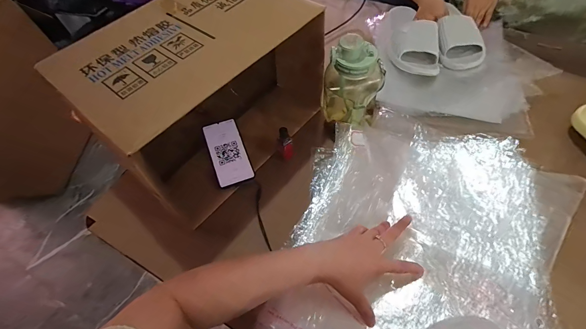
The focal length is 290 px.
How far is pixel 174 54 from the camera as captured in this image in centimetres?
44.9

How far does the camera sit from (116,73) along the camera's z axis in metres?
0.434

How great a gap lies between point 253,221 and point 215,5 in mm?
397

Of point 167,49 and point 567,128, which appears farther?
point 567,128

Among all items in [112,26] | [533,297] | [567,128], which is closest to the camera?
[533,297]

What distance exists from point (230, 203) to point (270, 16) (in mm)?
366

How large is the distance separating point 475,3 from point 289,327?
36.68 inches

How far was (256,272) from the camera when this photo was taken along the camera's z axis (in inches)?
14.98

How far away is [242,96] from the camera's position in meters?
0.647

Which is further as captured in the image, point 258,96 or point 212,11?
point 258,96

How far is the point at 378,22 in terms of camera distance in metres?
0.843

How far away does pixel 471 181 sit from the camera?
1.668 ft

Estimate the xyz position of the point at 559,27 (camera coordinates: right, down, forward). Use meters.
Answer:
(0.693, -0.358, 0.762)

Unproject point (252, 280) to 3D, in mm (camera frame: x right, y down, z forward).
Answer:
(-52, 150, 378)

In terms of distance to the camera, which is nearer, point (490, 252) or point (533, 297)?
point (533, 297)

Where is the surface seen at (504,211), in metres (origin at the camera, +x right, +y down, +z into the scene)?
(0.337, 0.076, 0.466)

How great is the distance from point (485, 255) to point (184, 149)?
557 mm

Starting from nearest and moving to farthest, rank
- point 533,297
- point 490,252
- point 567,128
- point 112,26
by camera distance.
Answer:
point 533,297
point 490,252
point 112,26
point 567,128

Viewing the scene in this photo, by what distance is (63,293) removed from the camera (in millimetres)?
1162

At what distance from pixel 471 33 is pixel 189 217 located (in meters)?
0.799

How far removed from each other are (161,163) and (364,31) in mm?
646

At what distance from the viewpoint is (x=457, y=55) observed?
0.719 metres

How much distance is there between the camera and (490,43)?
2.512 ft
